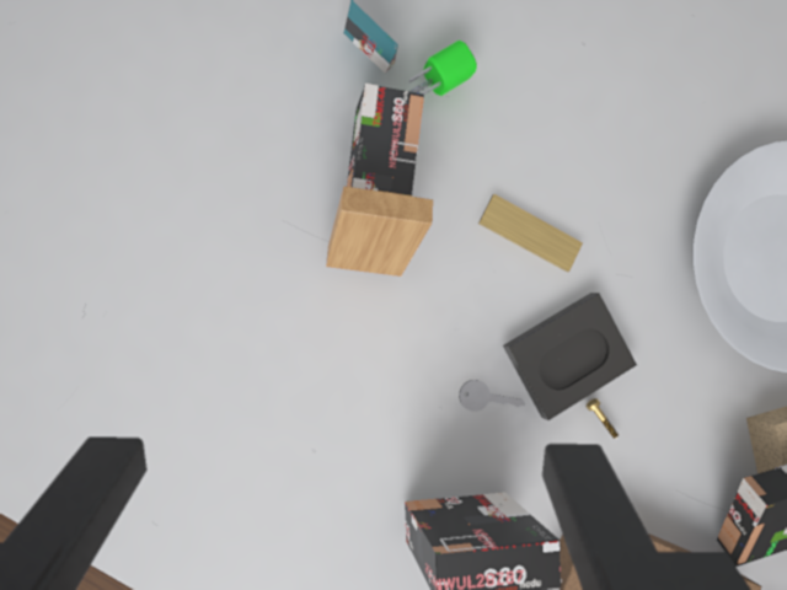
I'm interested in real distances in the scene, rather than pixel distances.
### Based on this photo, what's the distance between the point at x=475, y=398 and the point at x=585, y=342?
10 cm

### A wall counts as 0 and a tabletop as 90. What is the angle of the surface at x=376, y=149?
90 deg

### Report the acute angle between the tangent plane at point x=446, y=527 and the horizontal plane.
90 deg

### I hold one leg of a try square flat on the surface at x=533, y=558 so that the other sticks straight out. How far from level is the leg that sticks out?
90 deg

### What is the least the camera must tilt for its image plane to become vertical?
80 deg

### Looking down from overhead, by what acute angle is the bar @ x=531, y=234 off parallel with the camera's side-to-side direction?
27 deg

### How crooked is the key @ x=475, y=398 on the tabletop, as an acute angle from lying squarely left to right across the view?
20 deg

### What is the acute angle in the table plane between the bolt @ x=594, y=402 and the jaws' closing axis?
52 deg

